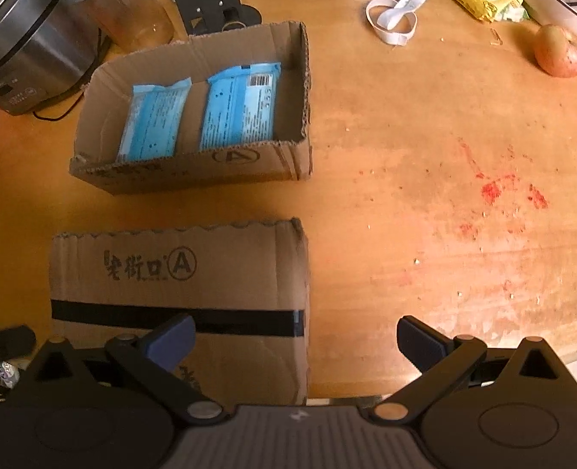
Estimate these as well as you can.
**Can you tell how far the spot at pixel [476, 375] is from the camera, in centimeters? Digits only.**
7.6

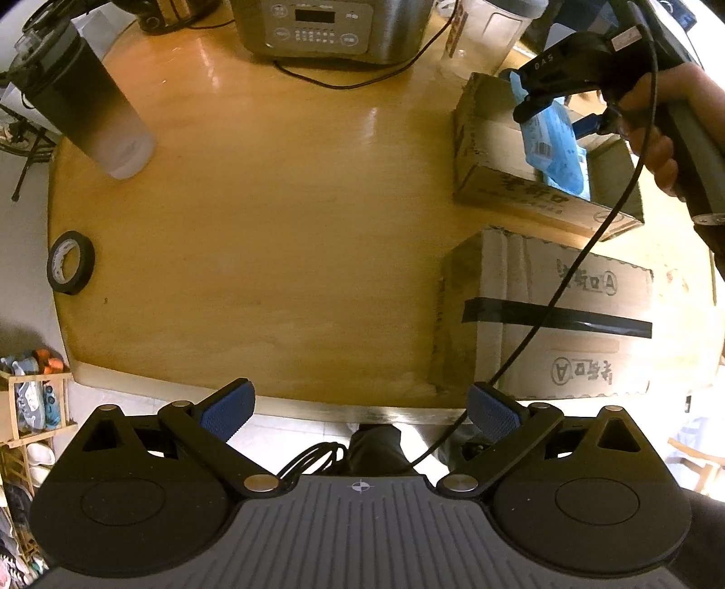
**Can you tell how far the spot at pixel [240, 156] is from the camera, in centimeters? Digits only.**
31.7

